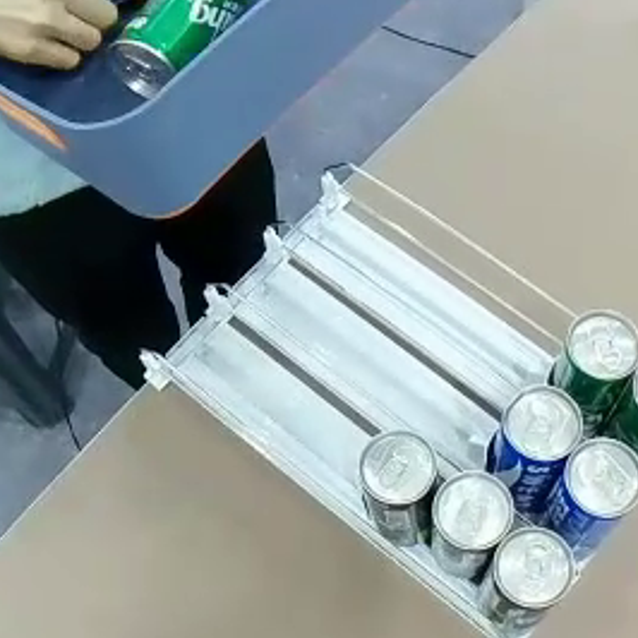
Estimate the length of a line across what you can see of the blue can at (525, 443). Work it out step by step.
Physical size ≈ 4.7 cm
Edge pixels: (499, 430), (565, 463)
Size in pixels = √((565 - 499)² + (463 - 430)²) = 74 px
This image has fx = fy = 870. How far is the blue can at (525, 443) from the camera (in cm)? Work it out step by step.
Distance from the camera = focal length × physical size / size in pixels = 870 × 4.7 / 74 = 55.3 cm
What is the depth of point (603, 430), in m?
0.618
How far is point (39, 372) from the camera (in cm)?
158.3
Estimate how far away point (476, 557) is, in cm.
54.9
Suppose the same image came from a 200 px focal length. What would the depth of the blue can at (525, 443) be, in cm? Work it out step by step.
Distance from the camera = focal length × physical size / size in pixels = 200 × 4.7 / 74 = 12.7 cm
